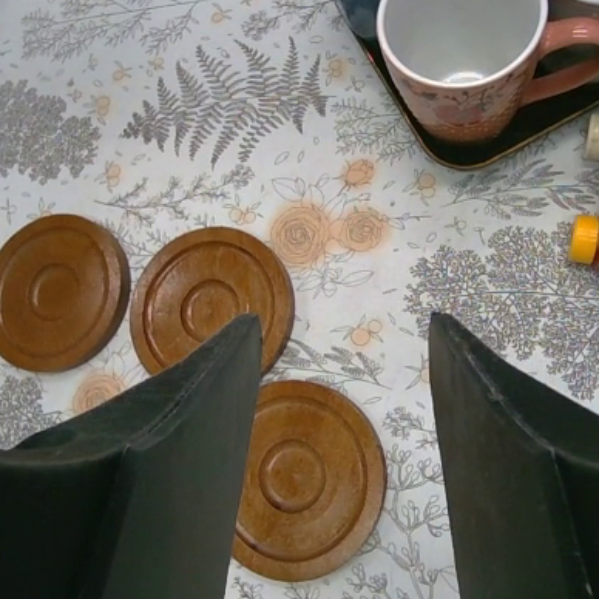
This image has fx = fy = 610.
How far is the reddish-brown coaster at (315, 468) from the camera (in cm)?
32.9
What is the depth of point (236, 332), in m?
0.126
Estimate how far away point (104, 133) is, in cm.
45.0
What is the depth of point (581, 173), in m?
0.365
